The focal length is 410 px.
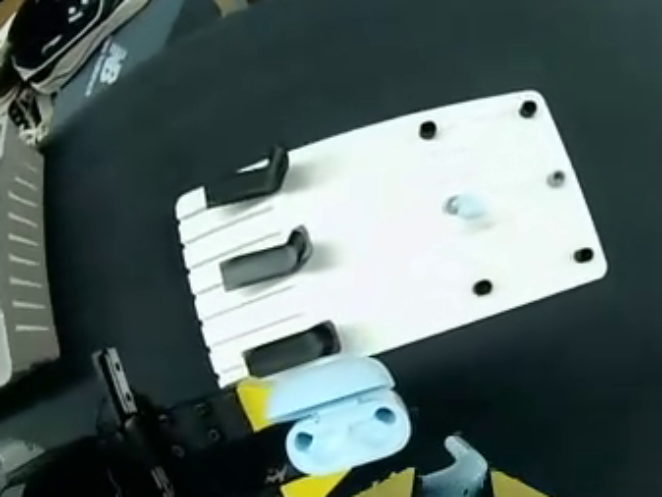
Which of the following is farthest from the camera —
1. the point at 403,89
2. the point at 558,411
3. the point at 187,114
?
the point at 187,114

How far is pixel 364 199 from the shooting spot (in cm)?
29.1

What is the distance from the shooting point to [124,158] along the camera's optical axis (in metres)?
0.348

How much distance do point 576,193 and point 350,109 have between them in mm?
185

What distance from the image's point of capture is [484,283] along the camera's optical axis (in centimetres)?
26.2

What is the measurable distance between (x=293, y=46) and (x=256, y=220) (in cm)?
16.1

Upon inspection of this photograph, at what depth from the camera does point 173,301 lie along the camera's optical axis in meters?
0.313

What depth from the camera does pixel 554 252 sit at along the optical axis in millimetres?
263

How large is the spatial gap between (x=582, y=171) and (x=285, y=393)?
27.3cm

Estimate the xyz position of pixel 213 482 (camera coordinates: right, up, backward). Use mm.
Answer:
(-62, -103, -168)

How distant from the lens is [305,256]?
261mm

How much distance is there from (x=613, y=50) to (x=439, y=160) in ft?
0.712

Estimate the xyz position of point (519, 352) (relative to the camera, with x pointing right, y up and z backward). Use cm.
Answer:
(13.1, -7.3, -26.3)

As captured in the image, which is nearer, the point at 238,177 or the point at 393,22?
the point at 238,177

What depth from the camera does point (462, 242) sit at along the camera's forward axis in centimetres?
27.5

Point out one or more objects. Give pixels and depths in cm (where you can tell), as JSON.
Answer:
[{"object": "small pale-blue earbud", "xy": [450, 474]}, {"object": "case", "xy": [338, 431], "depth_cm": 14.6}]

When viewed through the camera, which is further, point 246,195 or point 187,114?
point 187,114

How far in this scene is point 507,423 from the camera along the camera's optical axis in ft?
0.839
